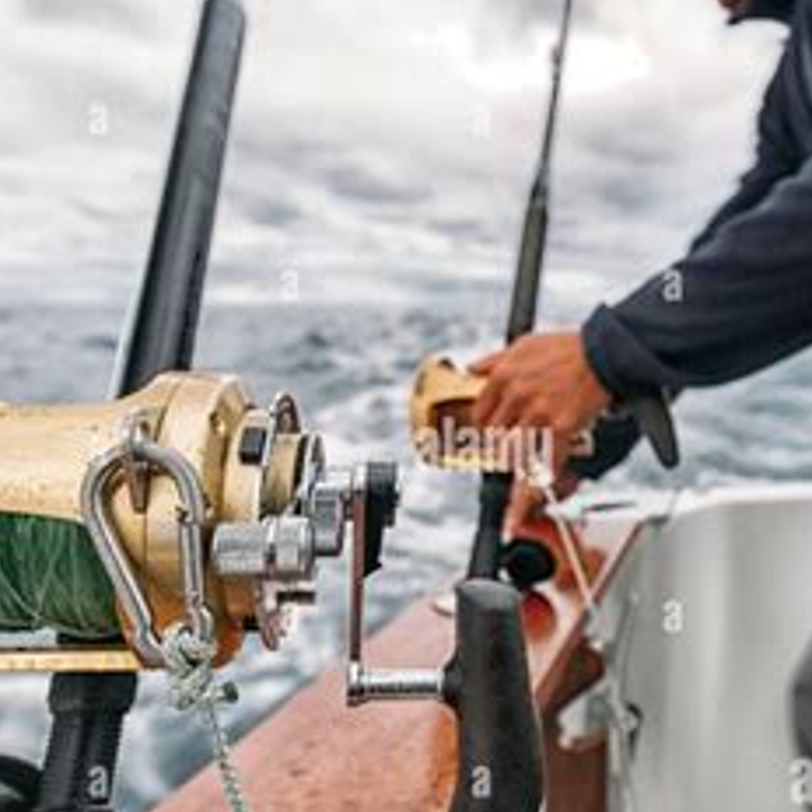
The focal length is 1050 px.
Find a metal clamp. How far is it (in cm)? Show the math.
Pixel: (117, 554)
Opposite edges: (131, 421), (162, 663)
Size in pixels = sqrt((162 - 131)^2 + (663 - 421)^2) = 244 px
Actual size ≈ 6.3 cm
Depth = focal length * actual size / size in pixels = 1050 * 6.3 / 244 = 27.1 cm
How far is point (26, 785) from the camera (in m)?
0.345
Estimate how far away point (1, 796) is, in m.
0.338
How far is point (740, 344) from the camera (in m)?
0.596
